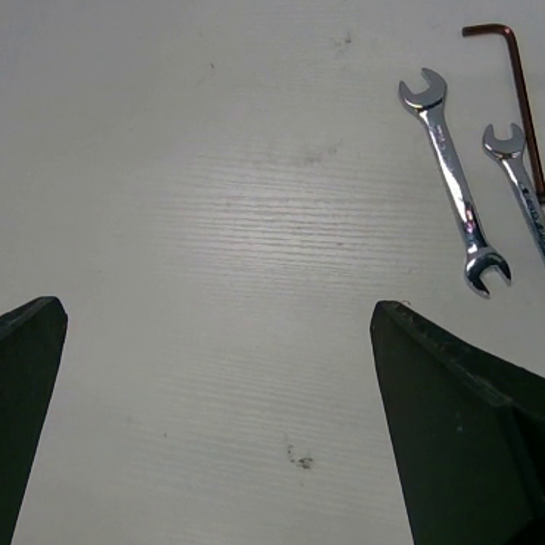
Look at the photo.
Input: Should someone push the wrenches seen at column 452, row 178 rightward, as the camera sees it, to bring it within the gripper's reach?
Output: no
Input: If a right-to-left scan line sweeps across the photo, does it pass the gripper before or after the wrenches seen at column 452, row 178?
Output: after
